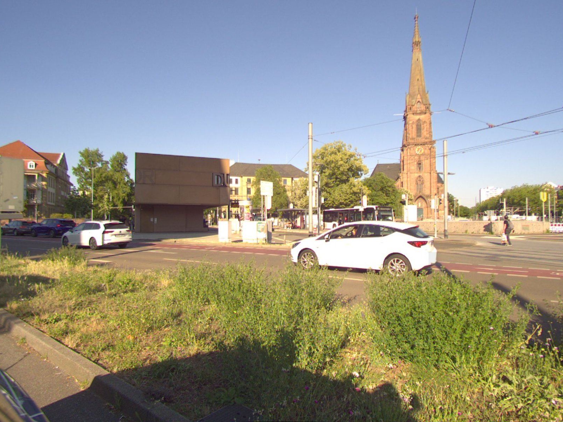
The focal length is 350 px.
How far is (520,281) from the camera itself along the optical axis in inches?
338

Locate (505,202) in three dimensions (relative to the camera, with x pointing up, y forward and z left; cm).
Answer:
(73, 3172, -2034)

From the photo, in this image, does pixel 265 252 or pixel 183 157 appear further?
pixel 183 157

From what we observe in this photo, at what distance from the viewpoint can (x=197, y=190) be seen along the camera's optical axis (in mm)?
35392

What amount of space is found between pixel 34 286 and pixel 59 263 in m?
3.60

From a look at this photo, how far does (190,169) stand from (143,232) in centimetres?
833

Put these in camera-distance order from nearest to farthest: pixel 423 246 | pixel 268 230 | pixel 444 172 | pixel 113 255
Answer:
1. pixel 423 246
2. pixel 113 255
3. pixel 268 230
4. pixel 444 172

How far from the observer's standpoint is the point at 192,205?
115 feet

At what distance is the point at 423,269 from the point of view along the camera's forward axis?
27.8 feet

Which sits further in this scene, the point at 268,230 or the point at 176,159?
the point at 176,159

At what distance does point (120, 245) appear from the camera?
56.8 ft

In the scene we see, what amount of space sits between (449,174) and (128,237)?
22.2 metres

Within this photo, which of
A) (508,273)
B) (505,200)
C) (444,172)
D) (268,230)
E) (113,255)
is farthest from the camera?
(505,200)

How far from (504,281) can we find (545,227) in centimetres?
3755

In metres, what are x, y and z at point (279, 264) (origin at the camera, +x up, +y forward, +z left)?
(-1.74, 11.88, 0.08)

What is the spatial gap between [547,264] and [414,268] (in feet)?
21.3

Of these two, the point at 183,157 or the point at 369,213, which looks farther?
the point at 369,213

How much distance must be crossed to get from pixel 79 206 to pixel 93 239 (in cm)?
3152

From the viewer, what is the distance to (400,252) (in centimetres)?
875

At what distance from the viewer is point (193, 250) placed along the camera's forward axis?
17290 millimetres

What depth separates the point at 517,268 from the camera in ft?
34.8

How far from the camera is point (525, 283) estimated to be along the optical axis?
8.15m

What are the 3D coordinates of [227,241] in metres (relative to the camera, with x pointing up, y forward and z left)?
(-1.84, 22.15, 3.44)
